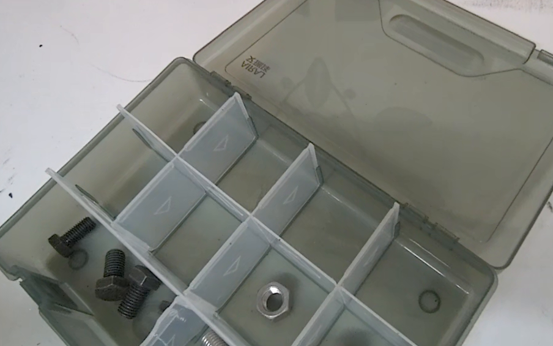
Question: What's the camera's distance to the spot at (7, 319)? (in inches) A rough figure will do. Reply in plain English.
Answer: It's roughly 14 inches from the lens.

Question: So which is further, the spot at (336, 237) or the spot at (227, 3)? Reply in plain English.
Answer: Looks like the spot at (227, 3).

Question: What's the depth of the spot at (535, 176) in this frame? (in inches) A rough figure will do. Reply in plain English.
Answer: The depth is 11 inches.

